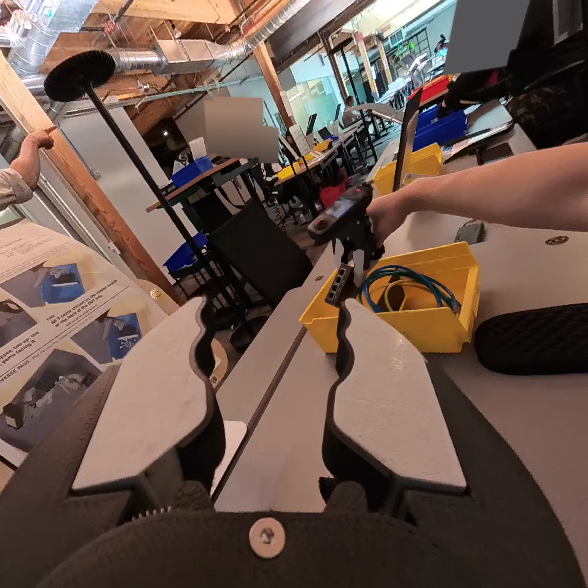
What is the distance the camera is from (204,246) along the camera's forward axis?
263.1cm

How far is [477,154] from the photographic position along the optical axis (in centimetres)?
146.4

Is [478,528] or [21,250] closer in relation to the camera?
[478,528]

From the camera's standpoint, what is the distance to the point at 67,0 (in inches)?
90.89

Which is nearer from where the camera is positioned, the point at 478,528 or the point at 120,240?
the point at 478,528

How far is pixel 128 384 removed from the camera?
0.079 meters

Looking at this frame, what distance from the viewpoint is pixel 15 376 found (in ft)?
1.167

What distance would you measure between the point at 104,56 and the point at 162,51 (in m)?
3.236

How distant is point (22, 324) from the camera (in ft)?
1.287

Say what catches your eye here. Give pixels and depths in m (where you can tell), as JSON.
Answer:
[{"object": "coiled cords", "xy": [408, 286]}, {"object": "yellow bin", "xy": [404, 332]}, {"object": "grey table", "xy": [548, 472], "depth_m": 0.327}]

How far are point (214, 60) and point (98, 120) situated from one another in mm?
2075

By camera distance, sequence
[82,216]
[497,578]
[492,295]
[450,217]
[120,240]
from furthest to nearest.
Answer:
[82,216]
[120,240]
[450,217]
[492,295]
[497,578]

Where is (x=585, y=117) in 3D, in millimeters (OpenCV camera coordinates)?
(1406, -842, 1682)

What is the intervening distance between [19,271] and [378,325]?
54.3 centimetres

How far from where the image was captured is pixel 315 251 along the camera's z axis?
3.627 meters

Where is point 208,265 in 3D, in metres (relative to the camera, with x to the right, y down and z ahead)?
(-0.618, -0.193, 2.198)

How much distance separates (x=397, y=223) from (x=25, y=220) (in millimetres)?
650

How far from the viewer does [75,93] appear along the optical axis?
1.784 meters
